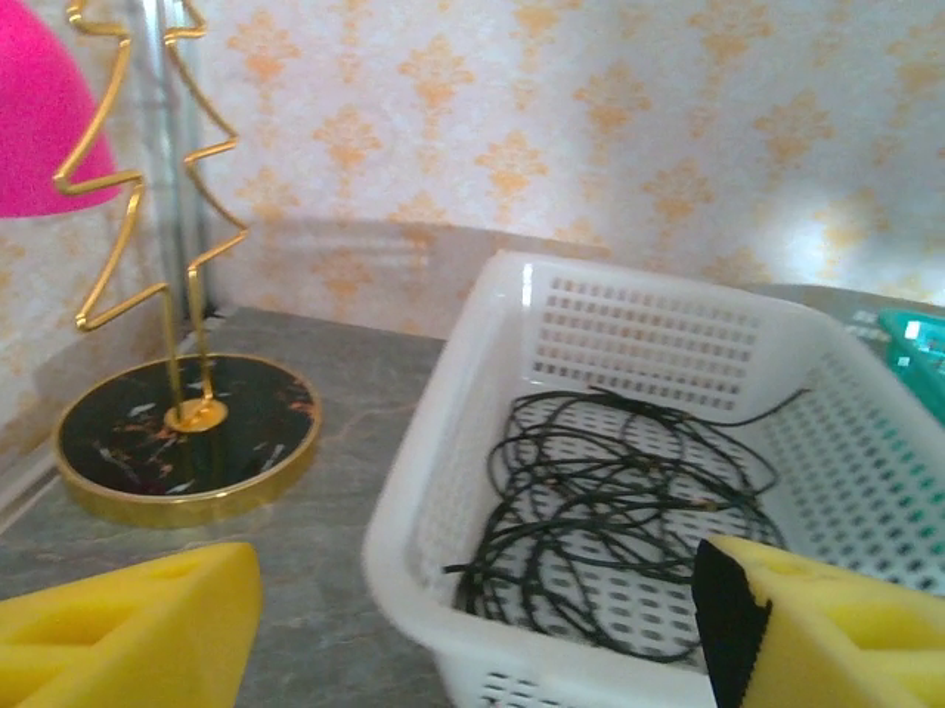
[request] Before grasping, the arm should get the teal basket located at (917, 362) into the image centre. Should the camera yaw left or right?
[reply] Right.
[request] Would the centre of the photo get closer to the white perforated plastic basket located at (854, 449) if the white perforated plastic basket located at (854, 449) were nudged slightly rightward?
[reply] No.
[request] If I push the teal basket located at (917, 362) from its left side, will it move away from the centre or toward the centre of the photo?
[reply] Away from the centre.
